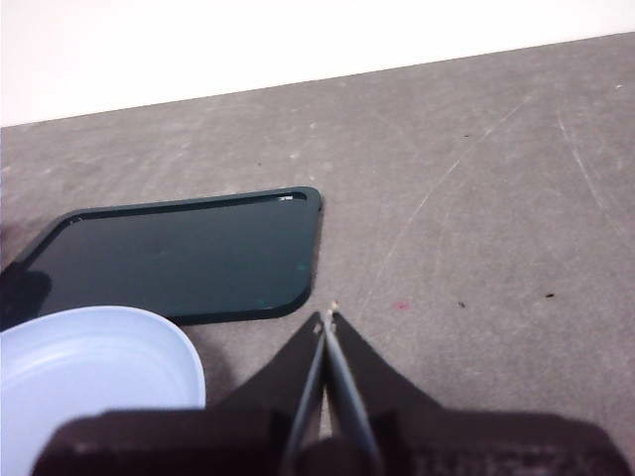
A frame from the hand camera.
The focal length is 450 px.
Please estimate how far the spot at pixel x=270, y=348 lies from the spot at pixel x=289, y=425. Report lengths in cm.
=> 21.0
depth from camera for the spot at pixel x=396, y=333
Report lengths in cm.
=> 26.9
Is the spot at pixel x=390, y=147 or the spot at pixel x=289, y=425 the nearer one?
=> spot at pixel x=289, y=425
Compare the depth of the spot at pixel x=135, y=124 and the spot at pixel x=544, y=183; which is closer to the camera?
=> spot at pixel x=544, y=183
Please report the distance between the lens and the spot at pixel x=270, y=348. Report lengths in cm.
=> 27.7
Estimate depth: the spot at pixel x=498, y=157. Report lengths in cm.
=> 41.8
